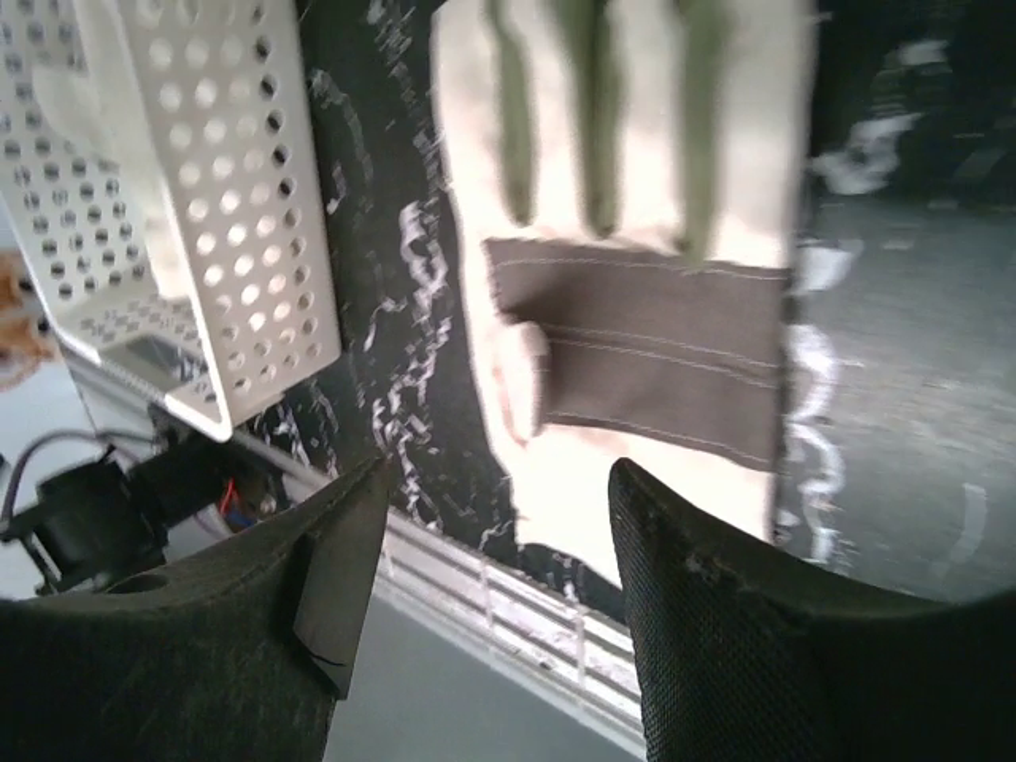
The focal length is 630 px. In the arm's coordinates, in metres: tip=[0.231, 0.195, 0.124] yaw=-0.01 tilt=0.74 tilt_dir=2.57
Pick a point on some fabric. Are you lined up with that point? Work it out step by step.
Fabric: pixel (556, 467)
Spot straight below the gripper: (680, 334)
Offset right in the image ~ -0.050 m
Offset up in the image ~ -0.081 m
Image right, in the arm's axes = (cos(yaw), sin(yaw)) = (cos(-0.01), sin(-0.01)) = (1.000, -0.010)
Image up, in the arm's axes = (-sin(yaw), cos(yaw)) = (0.010, 1.000)
Move = offset right * image right + offset up * image up = -0.050 * (1.000, -0.010) + (-0.081) * (0.010, 1.000) = (-0.051, -0.081) m
New position = tip + move = (0.231, 0.195) + (-0.051, -0.081) = (0.180, 0.114) m
Length of the move = sqrt((-0.051)**2 + (-0.081)**2) = 0.096 m
Lined up (within 0.02 m)? 0.096 >= 0.02, so no
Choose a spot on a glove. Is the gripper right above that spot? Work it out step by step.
Glove: pixel (626, 135)
Spot straight below the gripper: (680, 334)
Offset right in the image ~ -0.025 m
Offset up in the image ~ 0.065 m
Image right, in the arm's axes = (cos(yaw), sin(yaw)) = (cos(-0.01), sin(-0.01)) = (1.000, -0.010)
Image up, in the arm's axes = (-sin(yaw), cos(yaw)) = (0.010, 1.000)
Move = offset right * image right + offset up * image up = -0.025 * (1.000, -0.010) + 0.065 * (0.010, 1.000) = (-0.024, 0.065) m
New position = tip + move = (0.231, 0.195) + (-0.024, 0.065) = (0.207, 0.260) m
Length of the move = sqrt((-0.024)**2 + 0.065**2) = 0.069 m
Lined up (within 0.02 m)? 0.069 >= 0.02, so no
